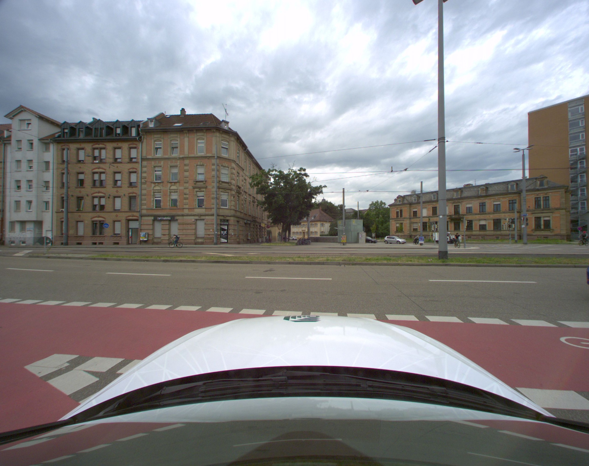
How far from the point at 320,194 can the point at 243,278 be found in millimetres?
25366

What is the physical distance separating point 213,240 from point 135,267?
1928 centimetres

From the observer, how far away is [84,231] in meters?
30.2

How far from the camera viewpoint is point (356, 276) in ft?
24.5

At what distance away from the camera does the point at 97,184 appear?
30.1m

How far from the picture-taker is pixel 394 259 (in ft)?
37.5

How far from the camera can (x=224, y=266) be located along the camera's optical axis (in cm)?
1019

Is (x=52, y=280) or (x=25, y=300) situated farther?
(x=52, y=280)

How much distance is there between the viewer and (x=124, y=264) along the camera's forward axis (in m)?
11.1

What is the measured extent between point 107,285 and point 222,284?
11.9ft

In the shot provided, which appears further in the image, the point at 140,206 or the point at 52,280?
the point at 140,206

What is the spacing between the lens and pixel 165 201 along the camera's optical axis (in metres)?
29.6

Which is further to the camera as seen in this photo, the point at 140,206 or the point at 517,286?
the point at 140,206

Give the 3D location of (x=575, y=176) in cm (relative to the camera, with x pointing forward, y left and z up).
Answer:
(5841, -7346, 1452)

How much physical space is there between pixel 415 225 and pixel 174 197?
2466 inches

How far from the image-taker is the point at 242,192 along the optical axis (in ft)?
115

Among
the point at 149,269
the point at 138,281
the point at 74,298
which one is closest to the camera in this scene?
the point at 74,298

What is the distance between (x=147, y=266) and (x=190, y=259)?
74.7 inches

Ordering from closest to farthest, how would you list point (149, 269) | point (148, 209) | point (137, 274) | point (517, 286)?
point (517, 286) < point (137, 274) < point (149, 269) < point (148, 209)

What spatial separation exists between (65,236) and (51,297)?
34.4 metres

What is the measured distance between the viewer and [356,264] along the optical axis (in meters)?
10.0

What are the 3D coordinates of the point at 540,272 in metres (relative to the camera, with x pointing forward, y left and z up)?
(8.04, -8.81, -1.45)

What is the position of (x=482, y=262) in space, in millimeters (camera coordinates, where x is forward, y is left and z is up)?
(9739, -8149, -1358)
